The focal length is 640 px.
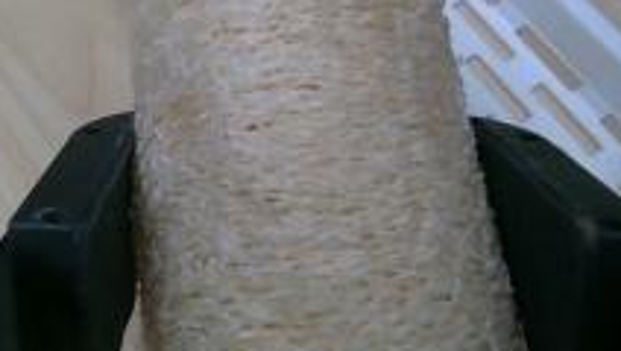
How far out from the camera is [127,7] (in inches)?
6.77

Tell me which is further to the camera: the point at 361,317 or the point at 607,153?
the point at 607,153

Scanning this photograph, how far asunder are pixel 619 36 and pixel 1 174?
158 millimetres

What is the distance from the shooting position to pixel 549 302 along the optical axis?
0.240ft

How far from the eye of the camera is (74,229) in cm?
6.3

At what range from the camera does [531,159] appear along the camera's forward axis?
80 mm

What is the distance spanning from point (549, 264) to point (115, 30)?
0.440 ft

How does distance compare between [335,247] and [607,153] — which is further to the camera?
[607,153]

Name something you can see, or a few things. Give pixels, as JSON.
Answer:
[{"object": "loofah roll", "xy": [309, 188]}]

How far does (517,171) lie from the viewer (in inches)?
3.12

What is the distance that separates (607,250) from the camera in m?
0.067

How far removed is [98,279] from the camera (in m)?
0.069

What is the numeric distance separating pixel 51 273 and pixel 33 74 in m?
0.114

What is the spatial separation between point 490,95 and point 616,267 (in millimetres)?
109

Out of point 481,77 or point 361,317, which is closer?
point 361,317

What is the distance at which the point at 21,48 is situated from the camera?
6.47 inches

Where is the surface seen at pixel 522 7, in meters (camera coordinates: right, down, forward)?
(0.058, -0.047, 0.180)

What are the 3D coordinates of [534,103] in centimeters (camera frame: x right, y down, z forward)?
(5.7, -1.9, 17.1)
